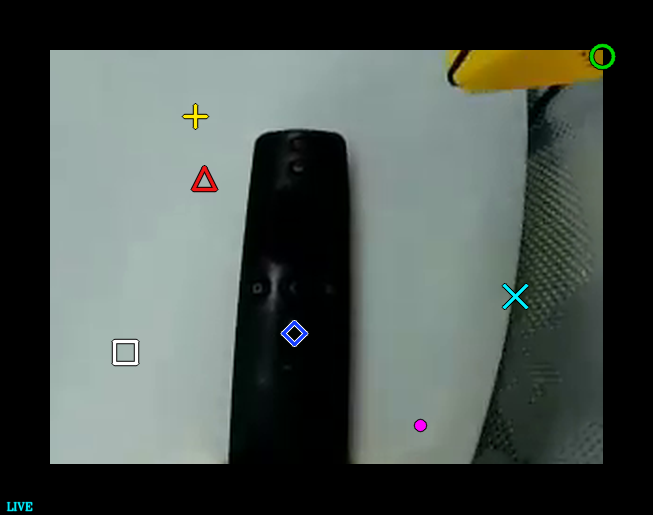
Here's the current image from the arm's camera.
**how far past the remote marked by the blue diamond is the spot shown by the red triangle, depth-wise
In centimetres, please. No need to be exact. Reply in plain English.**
The range offset of the spot shown by the red triangle beyond the remote marked by the blue diamond is 5 cm.

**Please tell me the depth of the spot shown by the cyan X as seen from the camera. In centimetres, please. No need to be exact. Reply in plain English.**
From the lens, the spot shown by the cyan X is about 16 cm away.

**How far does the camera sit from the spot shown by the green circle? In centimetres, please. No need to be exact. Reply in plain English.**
The spot shown by the green circle is at a depth of 7 cm.

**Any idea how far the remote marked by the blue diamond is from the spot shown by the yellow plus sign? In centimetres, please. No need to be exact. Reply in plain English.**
Going straight from the remote marked by the blue diamond to the spot shown by the yellow plus sign covers 12 cm.

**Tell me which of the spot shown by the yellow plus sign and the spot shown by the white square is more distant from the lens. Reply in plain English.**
When the spot shown by the yellow plus sign and the spot shown by the white square are compared by camera distance, the farther is the spot shown by the yellow plus sign.

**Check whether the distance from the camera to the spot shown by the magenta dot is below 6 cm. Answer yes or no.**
No

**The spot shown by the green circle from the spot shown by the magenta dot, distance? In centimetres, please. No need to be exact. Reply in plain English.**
The segment joining the spot shown by the green circle and the spot shown by the magenta dot has a length of 13 cm.

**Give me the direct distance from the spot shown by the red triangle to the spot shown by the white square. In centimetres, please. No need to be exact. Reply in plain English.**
The segment joining the spot shown by the red triangle and the spot shown by the white square has a length of 8 cm.

